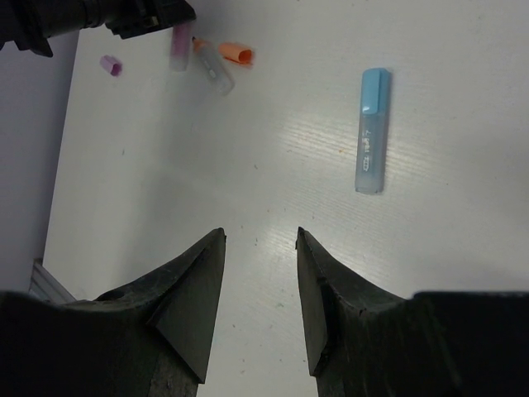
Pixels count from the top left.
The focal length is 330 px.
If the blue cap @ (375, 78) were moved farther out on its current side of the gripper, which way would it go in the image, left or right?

right

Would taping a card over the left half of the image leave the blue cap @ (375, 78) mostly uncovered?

yes

